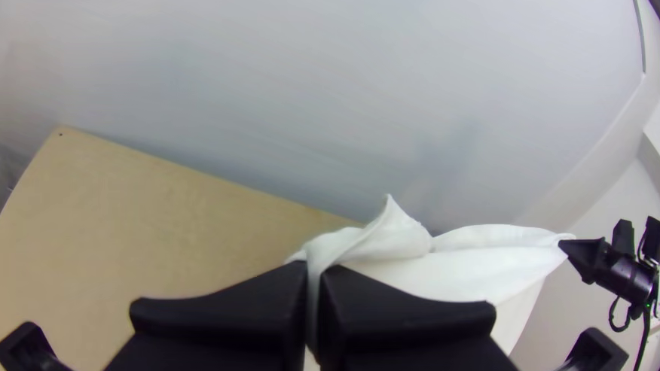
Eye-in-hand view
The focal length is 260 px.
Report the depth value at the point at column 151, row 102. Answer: About 34.9 cm
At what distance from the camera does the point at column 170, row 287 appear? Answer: About 29.3 cm
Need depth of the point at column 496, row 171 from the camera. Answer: About 62.9 cm
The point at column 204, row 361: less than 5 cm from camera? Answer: Yep
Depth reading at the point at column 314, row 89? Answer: About 40.4 cm
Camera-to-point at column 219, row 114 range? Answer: About 40.2 cm
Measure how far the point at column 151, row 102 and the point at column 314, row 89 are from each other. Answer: About 28.2 cm
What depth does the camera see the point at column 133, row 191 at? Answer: About 34.2 cm
